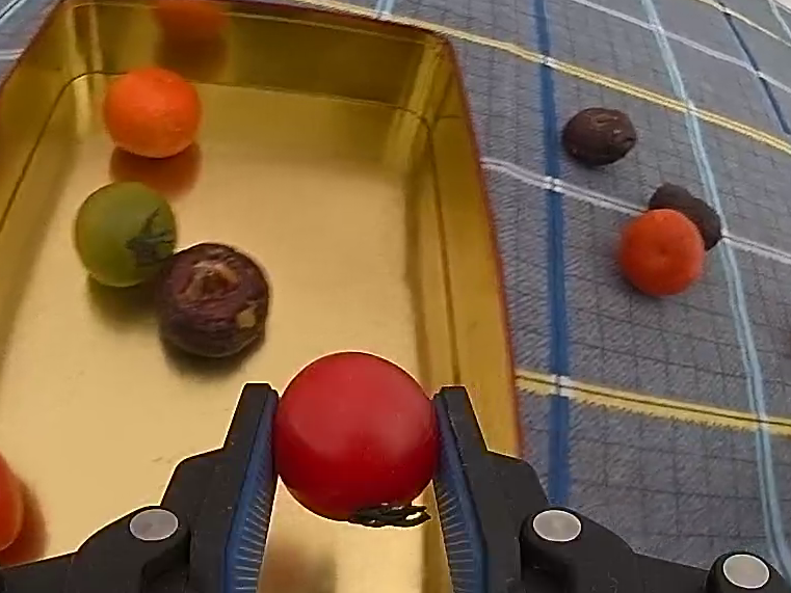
For the red fruit near (357, 440) to end up where the dark brown fruit near (212, 290) is, the camera-frame move is 0.045 m left, 0.017 m up and 0.095 m forward.
Pushing the red fruit near (357, 440) to the orange fruit near (662, 252) moves it, in depth from the camera, farther
Centring the orange fruit near (662, 252) horizontally in the photo means moving it to the left.
Along the image's vertical axis, the red fruit near (357, 440) is displaced from the orange fruit near (662, 252) in this direction: down.
